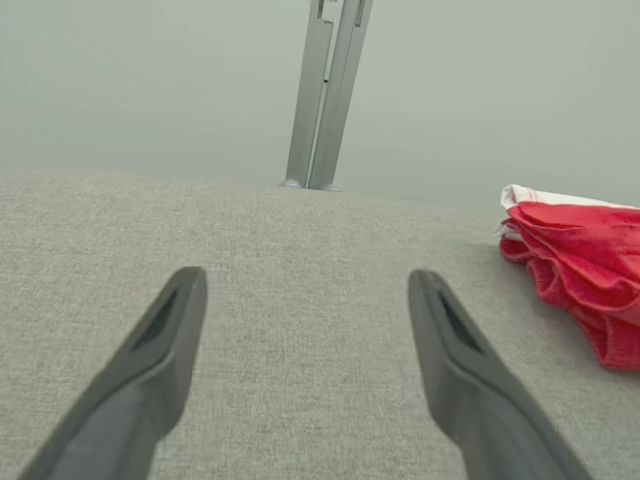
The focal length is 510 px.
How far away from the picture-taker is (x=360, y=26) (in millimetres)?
667

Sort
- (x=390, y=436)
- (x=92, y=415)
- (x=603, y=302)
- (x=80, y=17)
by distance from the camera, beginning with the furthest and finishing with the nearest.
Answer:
(x=80, y=17) → (x=603, y=302) → (x=390, y=436) → (x=92, y=415)

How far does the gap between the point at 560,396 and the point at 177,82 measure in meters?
0.598

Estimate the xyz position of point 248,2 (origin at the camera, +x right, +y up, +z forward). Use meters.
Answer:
(-0.088, 0.302, 0.638)

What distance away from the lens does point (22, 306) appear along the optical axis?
256mm

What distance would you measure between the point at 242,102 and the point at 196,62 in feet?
0.260

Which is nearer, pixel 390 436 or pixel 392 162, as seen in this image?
pixel 390 436

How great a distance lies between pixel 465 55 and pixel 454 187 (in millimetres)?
196

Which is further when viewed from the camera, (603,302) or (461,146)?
(461,146)

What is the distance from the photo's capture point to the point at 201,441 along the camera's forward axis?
8.17 inches

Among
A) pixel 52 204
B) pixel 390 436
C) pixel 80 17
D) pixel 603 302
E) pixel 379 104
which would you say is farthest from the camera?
pixel 379 104

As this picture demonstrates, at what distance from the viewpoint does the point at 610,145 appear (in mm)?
783

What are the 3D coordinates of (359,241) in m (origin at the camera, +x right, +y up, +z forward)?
(0.031, 0.000, 0.373)

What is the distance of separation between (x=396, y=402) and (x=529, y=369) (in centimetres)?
8.6

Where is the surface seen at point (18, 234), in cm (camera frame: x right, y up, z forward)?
(-19.0, 0.4, 30.9)

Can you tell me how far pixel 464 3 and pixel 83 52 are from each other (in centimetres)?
49.9

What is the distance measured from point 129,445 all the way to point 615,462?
0.249 meters

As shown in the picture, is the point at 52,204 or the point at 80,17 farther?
the point at 80,17

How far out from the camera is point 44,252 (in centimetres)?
29.7

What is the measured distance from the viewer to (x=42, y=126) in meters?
0.686

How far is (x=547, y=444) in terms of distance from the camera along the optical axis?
0.221ft

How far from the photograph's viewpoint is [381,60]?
0.692 meters

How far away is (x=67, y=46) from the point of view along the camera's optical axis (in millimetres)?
637
